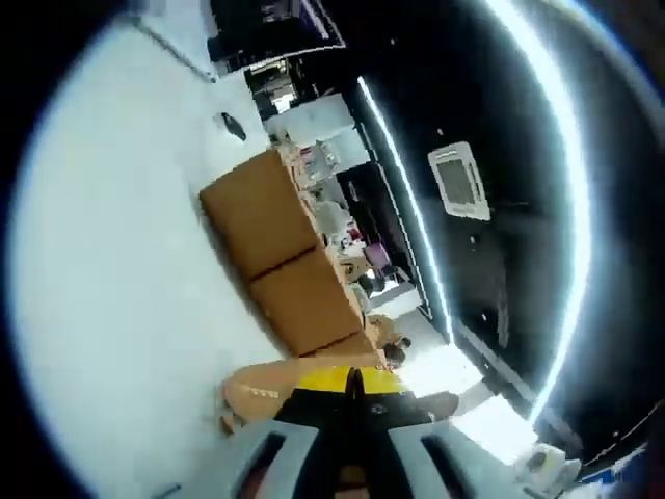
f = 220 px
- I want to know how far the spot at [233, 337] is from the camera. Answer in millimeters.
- It's about 136 millimeters away.
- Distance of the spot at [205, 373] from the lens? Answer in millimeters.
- It's 91 millimeters away.
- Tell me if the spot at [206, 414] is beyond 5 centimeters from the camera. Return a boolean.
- true
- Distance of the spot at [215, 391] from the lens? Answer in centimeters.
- Roughly 9.0 centimeters.
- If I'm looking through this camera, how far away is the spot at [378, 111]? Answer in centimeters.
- Maybe 313.7 centimeters.
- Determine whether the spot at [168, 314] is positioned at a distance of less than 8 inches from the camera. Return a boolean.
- true
